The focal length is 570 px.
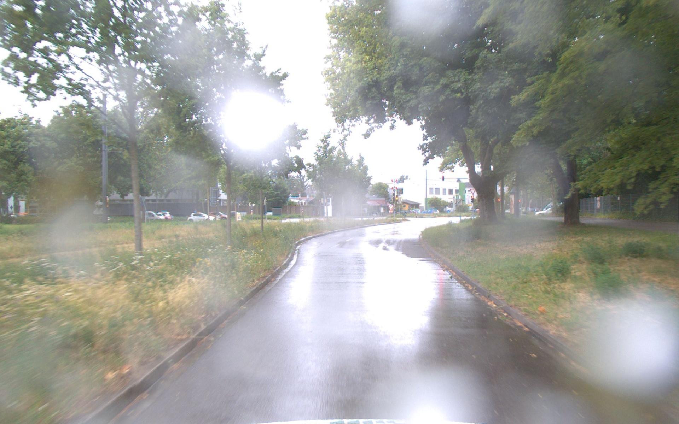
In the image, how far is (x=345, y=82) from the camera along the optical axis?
2581cm

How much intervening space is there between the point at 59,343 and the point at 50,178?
60681 mm

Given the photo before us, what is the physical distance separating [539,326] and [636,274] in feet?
11.2

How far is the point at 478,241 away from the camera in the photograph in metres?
21.9

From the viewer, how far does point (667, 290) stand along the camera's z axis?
27.1 ft

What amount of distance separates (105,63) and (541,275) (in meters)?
8.61

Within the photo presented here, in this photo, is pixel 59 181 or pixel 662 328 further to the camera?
pixel 59 181

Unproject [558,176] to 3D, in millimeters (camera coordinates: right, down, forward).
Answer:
(8108, -1179, 21639)

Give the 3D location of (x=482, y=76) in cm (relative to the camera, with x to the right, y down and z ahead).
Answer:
(413, -377, 1713)

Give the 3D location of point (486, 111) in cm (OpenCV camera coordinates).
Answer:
(428, -281, 1726)

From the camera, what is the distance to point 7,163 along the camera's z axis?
5256 cm

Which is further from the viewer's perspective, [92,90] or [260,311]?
[92,90]

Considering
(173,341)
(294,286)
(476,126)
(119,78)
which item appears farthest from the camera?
(476,126)

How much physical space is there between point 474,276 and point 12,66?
941 cm

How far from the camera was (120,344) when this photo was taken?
537 centimetres

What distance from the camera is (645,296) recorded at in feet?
26.5

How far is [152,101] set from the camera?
11.3 metres

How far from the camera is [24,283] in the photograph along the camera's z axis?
7.56m

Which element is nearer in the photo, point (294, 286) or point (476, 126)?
point (294, 286)

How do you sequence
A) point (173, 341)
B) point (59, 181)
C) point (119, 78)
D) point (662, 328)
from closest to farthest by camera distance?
point (662, 328) < point (173, 341) < point (119, 78) < point (59, 181)

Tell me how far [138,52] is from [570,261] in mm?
8629

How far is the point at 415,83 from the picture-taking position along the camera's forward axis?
72.3 feet

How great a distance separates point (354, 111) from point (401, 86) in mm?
7133
